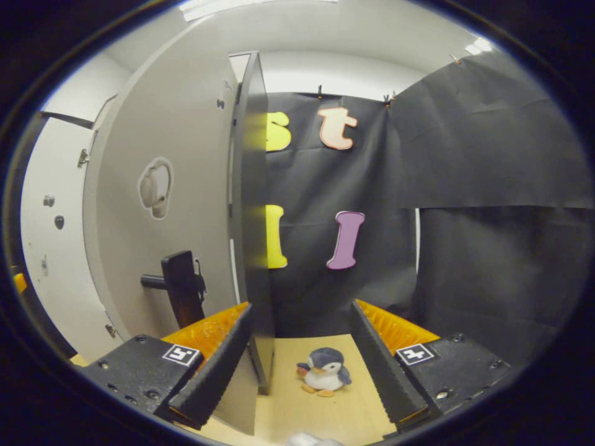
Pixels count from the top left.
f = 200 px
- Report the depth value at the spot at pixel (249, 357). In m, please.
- About 0.333 metres.
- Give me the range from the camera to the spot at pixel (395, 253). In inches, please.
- About 34.4 inches.
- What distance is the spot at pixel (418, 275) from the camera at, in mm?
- About 804 millimetres.
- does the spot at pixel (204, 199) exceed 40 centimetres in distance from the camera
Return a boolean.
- False
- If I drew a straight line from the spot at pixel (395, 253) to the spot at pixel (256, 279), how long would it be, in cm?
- About 72.8 centimetres.
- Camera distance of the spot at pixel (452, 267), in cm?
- About 56.6 centimetres.
